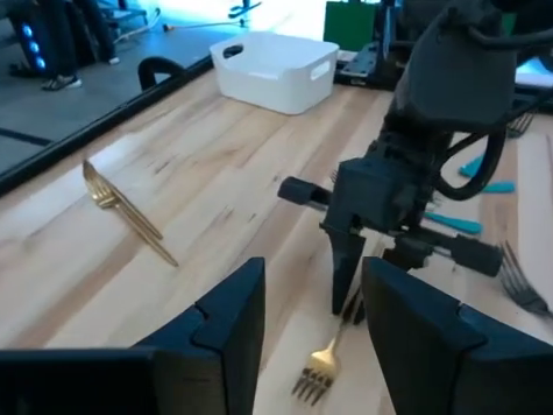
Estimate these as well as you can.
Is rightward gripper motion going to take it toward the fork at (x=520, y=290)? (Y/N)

Y

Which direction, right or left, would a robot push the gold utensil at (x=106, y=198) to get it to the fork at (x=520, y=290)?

Right

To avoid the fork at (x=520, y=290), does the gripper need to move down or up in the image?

Up

